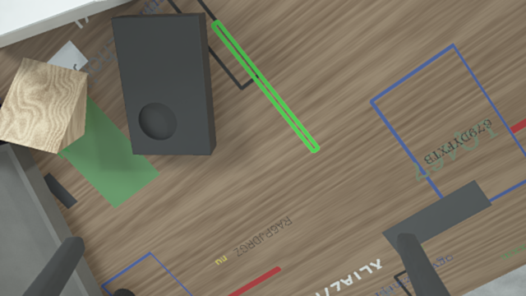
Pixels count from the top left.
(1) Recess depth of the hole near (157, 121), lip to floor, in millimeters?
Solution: 4
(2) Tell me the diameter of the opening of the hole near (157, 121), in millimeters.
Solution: 25
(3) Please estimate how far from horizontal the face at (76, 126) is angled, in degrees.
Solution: 90
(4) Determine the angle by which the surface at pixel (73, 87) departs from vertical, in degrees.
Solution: 51
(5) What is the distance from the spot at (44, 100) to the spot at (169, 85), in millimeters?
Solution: 85
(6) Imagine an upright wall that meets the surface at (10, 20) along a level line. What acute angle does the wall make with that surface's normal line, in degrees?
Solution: 0
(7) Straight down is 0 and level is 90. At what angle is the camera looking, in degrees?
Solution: 23
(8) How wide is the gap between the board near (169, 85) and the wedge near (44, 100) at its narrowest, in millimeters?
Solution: 30
